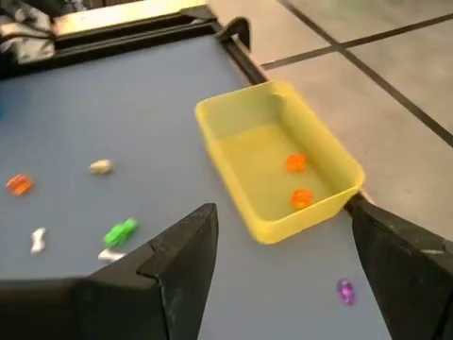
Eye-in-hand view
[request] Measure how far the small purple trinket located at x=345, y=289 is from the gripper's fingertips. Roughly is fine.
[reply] I'd put it at 0.23 m.
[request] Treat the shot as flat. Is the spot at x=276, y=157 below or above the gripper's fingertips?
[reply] In the shot, the spot at x=276, y=157 is above the gripper's fingertips.
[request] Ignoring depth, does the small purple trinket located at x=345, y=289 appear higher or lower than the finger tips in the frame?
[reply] In the frame, the small purple trinket located at x=345, y=289 appears lower than the finger tips.
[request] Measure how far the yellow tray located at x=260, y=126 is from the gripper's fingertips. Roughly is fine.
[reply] I'd put it at 0.34 m.
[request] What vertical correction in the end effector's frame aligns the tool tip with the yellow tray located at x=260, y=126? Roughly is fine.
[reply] Go 0.04 m down.
